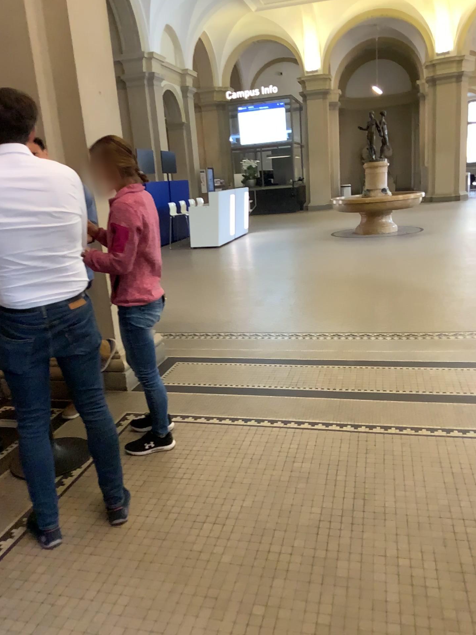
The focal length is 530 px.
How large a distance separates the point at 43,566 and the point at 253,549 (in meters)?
0.82

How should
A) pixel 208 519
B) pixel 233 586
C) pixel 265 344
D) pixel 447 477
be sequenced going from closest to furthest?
pixel 233 586 < pixel 208 519 < pixel 447 477 < pixel 265 344

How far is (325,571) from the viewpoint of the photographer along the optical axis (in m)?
1.94

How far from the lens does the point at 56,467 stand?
2773 mm

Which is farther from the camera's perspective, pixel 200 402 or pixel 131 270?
pixel 200 402

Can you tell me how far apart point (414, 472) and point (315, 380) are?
1265 mm

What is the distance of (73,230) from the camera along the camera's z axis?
203 cm

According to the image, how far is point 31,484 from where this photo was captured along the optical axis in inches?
84.8

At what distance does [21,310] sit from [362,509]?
1.63 m

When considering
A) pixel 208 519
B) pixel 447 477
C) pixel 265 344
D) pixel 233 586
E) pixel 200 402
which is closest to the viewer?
pixel 233 586

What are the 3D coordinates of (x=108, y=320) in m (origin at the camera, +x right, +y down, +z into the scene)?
(-0.96, 0.02, 3.93)

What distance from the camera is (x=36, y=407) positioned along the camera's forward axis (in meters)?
2.10

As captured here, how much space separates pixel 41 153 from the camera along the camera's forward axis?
2.02 meters

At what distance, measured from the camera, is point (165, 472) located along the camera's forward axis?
268 centimetres

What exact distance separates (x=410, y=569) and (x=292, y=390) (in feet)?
5.74

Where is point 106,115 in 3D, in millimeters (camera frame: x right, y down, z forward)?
(-878, -1343, 3527)

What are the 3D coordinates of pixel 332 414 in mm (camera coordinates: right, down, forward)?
(566, 582, 3167)

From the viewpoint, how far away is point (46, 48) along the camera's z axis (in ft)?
10.8

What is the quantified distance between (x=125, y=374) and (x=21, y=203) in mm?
1897

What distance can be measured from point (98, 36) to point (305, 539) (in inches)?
128

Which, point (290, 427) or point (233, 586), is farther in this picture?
point (290, 427)

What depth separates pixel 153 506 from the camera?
94.6 inches

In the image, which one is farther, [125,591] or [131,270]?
[131,270]
